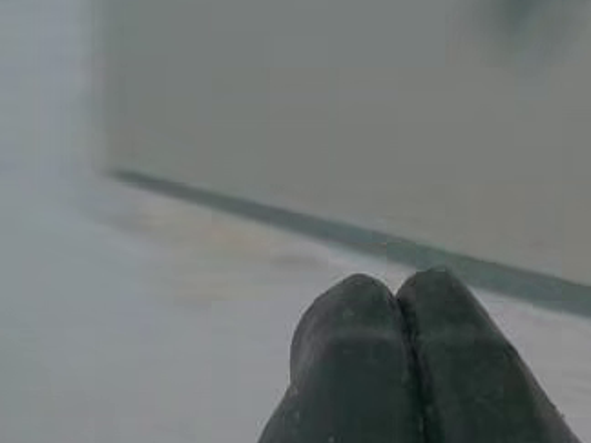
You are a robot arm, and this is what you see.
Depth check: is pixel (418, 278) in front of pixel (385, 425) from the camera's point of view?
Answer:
no
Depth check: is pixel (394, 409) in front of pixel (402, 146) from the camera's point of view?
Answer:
yes
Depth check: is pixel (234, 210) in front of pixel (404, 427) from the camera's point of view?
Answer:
no
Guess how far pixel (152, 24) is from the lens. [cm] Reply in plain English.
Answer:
Estimated at 26.4 centimeters.
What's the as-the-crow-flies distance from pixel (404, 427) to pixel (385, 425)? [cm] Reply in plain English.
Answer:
It's about 0.2 centimeters.
